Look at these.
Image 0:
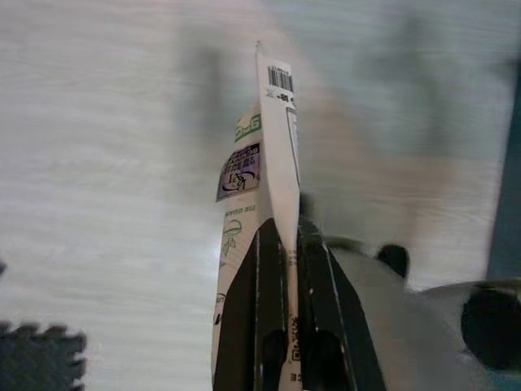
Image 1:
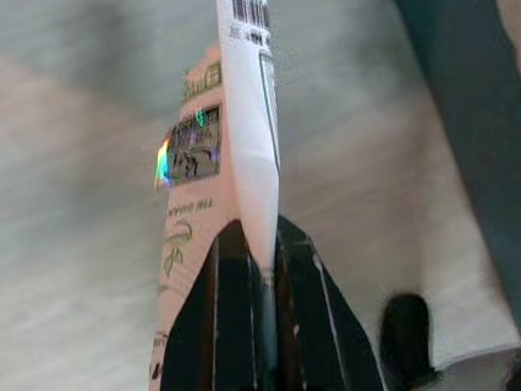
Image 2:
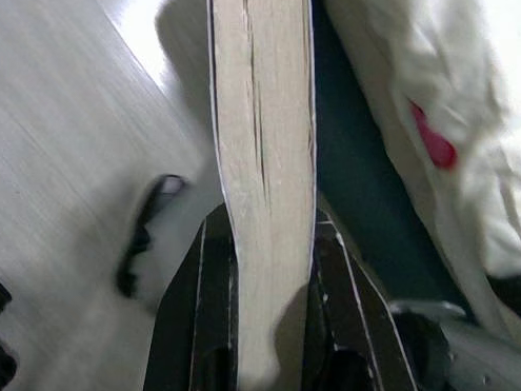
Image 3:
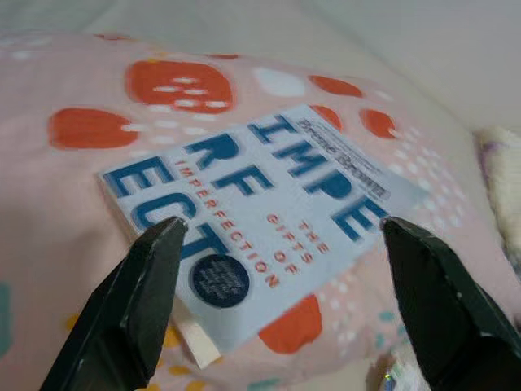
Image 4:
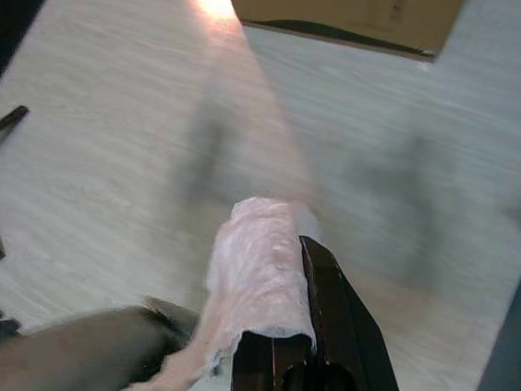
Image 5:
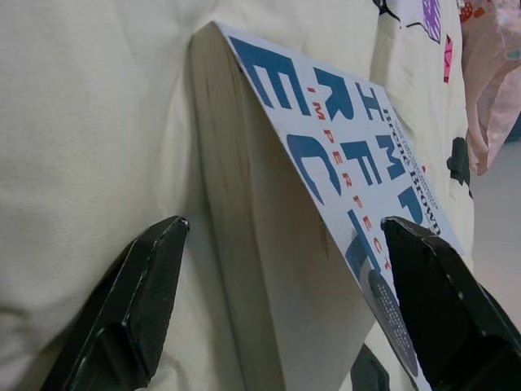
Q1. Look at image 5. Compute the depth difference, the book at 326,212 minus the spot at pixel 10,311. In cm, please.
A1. 4.2 cm

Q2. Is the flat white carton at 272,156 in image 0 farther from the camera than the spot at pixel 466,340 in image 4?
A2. no

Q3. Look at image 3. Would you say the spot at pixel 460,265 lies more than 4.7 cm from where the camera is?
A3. yes

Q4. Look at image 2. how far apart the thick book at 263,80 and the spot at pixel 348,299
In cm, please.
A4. 4.1 cm

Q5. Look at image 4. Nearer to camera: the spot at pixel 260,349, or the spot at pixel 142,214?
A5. the spot at pixel 260,349

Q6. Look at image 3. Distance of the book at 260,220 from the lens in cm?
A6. 20.1 cm

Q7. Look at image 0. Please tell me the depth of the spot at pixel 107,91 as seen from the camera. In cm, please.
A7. 58.2 cm

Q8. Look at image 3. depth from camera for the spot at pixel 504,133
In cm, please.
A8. 90.0 cm

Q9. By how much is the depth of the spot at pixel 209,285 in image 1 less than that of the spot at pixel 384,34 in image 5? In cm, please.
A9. 19.1 cm

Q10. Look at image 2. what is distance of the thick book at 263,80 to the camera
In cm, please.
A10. 7.7 cm

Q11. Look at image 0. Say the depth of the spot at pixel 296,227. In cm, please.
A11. 9.6 cm

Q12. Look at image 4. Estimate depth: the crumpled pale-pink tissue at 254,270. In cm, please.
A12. 8.4 cm

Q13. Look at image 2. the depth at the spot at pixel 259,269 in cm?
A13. 7.6 cm

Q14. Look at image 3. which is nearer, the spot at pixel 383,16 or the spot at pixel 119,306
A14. the spot at pixel 119,306

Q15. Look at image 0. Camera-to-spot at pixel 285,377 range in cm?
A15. 7.4 cm

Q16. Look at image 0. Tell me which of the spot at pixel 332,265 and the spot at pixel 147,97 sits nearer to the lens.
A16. the spot at pixel 332,265

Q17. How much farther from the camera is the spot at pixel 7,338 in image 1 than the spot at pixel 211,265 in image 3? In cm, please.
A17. 42.2 cm

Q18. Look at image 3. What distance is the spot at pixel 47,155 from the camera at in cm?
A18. 19.8 cm

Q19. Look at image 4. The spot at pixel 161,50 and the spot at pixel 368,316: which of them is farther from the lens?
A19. the spot at pixel 161,50

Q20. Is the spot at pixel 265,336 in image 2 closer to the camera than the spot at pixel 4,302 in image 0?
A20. yes

